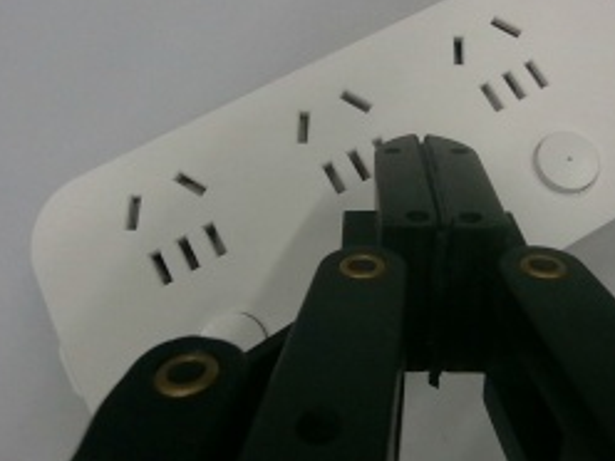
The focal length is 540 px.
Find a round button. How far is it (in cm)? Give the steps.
Position in the image: (566, 162)
Edge pixels: (534, 163), (598, 163)
Span in pixels = 598 - 534 = 64 px
Actual span ~ 1.5 cm
Depth = focal length * actual span / span in pixels = 540 * 1.5 / 64 = 12.7 cm
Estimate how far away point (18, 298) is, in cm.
14.3
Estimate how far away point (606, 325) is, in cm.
6.3
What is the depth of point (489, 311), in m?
0.078
